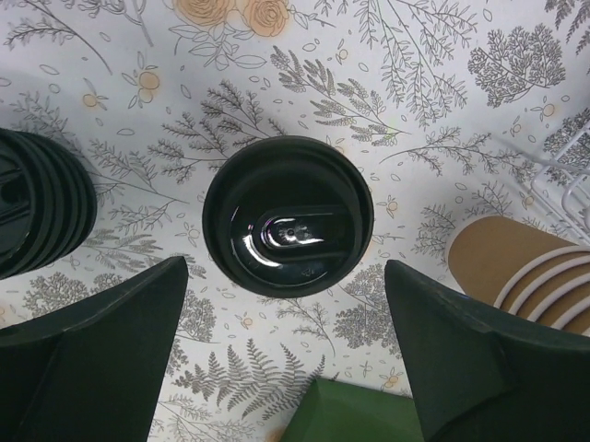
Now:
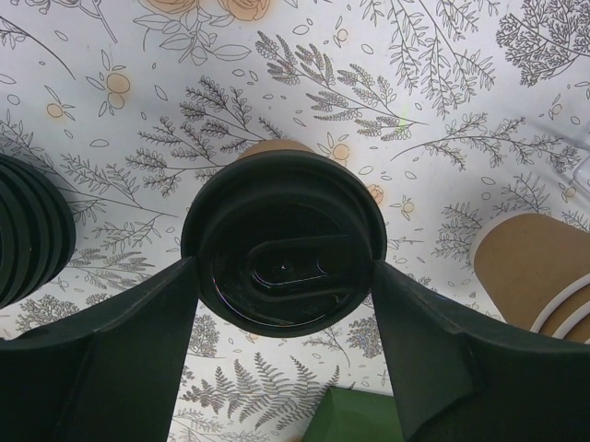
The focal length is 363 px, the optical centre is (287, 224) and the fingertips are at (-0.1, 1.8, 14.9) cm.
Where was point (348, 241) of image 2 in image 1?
[344, 213]
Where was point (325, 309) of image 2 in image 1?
[322, 272]
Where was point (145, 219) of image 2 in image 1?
[159, 204]
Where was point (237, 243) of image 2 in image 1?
[254, 207]
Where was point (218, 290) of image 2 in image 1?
[234, 248]
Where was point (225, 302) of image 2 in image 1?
[238, 260]
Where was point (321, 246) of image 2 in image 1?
[321, 216]
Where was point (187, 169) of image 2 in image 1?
[202, 160]
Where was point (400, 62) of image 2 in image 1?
[390, 80]
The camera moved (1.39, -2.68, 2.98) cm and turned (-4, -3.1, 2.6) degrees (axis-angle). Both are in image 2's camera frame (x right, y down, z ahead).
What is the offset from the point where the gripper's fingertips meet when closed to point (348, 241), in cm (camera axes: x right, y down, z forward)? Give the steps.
Match in image 1: (344, 213)
Lens distortion: small
With the camera's turn undone = (344, 213) rotated by (4, 3.1, -2.6) degrees = (363, 184)
Disparity in y = 184 - 241 = -57 px
Pixels from centre = 184 - 224 = -40 px
Depth = (focal length · move down - pixels from centre · move ahead) / disparity = (363 · (-2.68) - (-40) · 2.98) / (-57) = (-972.84 - (-119.2)) / (-57) = -853.64 / (-57) = 15.0 cm
Right of the camera = (x - centre x) · depth / focal length = (348 - 287) · 15.0 / 363 = 2.5 cm
Down from the camera = (y - centre y) · depth / focal length = (241 - 224) · 15.0 / 363 = 0.7 cm
Offset = (right, down, depth) - fingertips = (2.5, 0.7, 15.0) - (-0.1, 1.8, 14.9) = (2.6, -1.1, 0.1) cm
Between the fingers? maybe
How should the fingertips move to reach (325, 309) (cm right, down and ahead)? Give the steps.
Match in image 1: (322, 272)
Lens distortion: small
With the camera's turn undone = (322, 272) rotated by (4, 3.1, -2.6) degrees = (343, 245)
Disparity in y = 245 - 309 = -64 px
Pixels from centre = 245 - 224 = 21 px
Depth = (focal length · move down - pixels from centre · move ahead) / disparity = (363 · (-2.68) - 21 · 2.98) / (-64) = (-972.84 - 62.58) / (-64) = -1035.42 / (-64) = 16.2 cm
Right of the camera = (x - centre x) · depth / focal length = (325 - 287) · 16.2 / 363 = 1.7 cm
Down from the camera = (y - centre y) · depth / focal length = (309 - 224) · 16.2 / 363 = 3.8 cm
Offset = (right, down, depth) - fingertips = (1.7, 3.8, 16.2) - (-0.1, 1.8, 14.9) = (1.8, 2.0, 1.3) cm
Between the fingers? no
